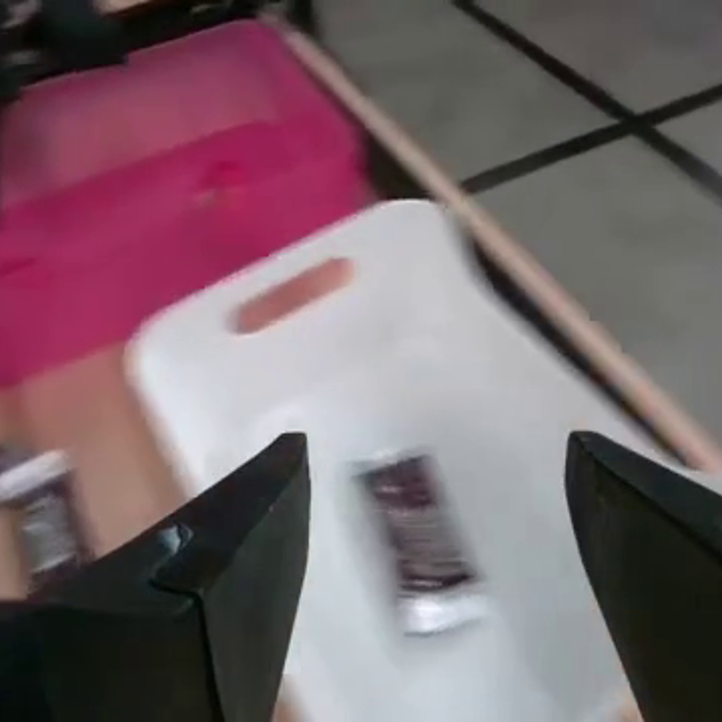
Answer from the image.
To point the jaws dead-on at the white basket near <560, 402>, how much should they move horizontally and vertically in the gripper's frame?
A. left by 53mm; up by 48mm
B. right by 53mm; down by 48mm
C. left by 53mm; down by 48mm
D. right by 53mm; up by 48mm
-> B. right by 53mm; down by 48mm
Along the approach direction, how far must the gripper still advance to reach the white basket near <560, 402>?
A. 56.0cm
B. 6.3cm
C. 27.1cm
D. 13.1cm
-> D. 13.1cm
